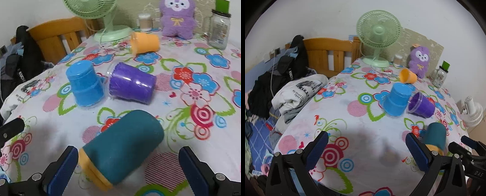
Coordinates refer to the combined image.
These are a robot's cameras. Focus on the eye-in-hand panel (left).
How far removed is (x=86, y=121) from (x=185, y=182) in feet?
0.655

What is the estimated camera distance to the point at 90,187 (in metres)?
0.168

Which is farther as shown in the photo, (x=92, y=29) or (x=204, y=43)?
(x=92, y=29)

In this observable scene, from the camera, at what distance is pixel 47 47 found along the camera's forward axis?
34.68 inches

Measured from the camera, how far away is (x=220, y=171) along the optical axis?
5.66 inches

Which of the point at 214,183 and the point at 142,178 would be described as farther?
the point at 142,178

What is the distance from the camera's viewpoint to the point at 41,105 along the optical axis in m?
0.325

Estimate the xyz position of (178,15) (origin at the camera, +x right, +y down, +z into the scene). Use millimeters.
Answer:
(203, -307, 412)

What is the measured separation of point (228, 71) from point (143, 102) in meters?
0.266

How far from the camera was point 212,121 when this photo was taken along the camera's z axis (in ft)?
0.676

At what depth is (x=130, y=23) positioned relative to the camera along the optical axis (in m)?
0.609

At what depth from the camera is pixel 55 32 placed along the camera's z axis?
2.466ft

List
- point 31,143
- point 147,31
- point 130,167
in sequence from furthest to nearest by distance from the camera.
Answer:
1. point 147,31
2. point 31,143
3. point 130,167

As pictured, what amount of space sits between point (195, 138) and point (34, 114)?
359mm

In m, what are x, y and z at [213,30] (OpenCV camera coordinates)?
(0.314, -0.242, 0.360)

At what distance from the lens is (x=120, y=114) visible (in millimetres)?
257

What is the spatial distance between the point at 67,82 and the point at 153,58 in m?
0.249

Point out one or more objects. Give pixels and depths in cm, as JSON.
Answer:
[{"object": "teal cup", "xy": [123, 145], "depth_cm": 15.1}]
